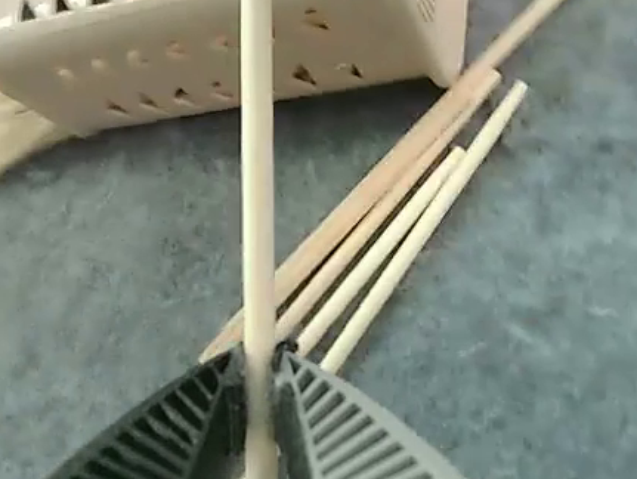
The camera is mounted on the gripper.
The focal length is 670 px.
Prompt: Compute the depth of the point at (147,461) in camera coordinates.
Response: It's roughly 9.6 centimeters from the lens.

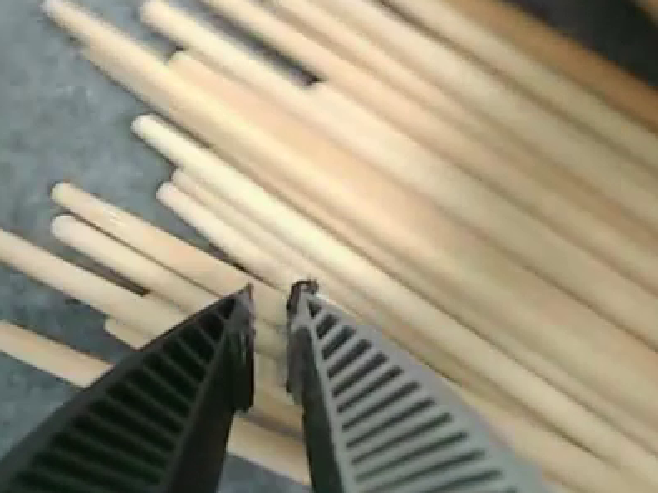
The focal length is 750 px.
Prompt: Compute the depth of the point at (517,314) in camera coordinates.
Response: It's roughly 13.3 centimeters from the lens.

